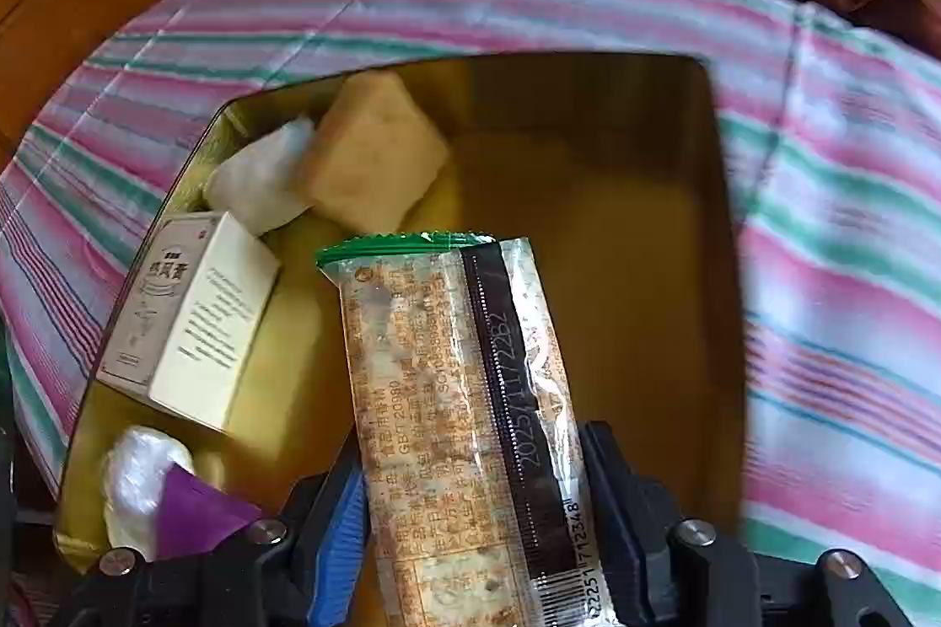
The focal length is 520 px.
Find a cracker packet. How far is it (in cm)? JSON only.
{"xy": [492, 582], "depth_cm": 8.8}
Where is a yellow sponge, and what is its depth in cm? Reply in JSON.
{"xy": [375, 152], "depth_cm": 23.1}
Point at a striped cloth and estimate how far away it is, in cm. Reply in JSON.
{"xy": [914, 407], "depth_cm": 15.9}
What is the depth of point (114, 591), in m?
0.054
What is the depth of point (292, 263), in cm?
26.7
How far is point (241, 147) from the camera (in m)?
0.291
